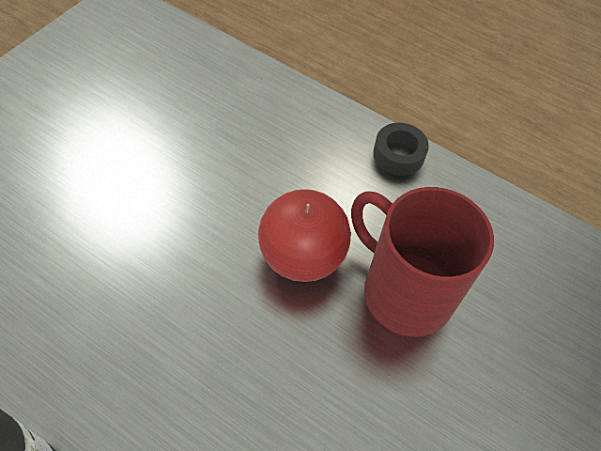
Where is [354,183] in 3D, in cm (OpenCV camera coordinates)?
(5.3, -4.1, 58.2)

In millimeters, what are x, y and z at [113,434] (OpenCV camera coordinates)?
(-140, 156, 446)

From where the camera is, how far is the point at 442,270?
529 millimetres

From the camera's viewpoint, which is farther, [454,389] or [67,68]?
[67,68]

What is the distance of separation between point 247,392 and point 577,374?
270 mm

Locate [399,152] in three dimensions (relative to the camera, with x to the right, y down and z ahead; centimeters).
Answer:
(10.0, -7.4, 60.5)

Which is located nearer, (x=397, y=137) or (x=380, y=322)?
(x=380, y=322)

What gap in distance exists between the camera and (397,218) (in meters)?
0.473

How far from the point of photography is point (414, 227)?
0.499 metres

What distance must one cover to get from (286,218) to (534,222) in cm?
25.3

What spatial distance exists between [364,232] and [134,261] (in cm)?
20.3

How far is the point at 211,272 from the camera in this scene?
0.523m

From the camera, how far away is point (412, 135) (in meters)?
0.595

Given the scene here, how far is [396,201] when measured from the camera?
1.462ft

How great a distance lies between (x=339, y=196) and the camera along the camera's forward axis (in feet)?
1.878

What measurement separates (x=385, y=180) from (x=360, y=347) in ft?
0.573

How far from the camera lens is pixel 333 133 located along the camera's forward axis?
614 millimetres

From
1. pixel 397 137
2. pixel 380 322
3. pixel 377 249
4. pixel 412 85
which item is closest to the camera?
pixel 377 249

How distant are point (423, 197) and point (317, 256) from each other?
9.4 cm

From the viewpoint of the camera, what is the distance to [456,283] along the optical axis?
0.418 meters

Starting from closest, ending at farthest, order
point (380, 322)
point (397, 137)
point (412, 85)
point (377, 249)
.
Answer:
point (377, 249)
point (380, 322)
point (397, 137)
point (412, 85)

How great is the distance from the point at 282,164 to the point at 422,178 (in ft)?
0.455
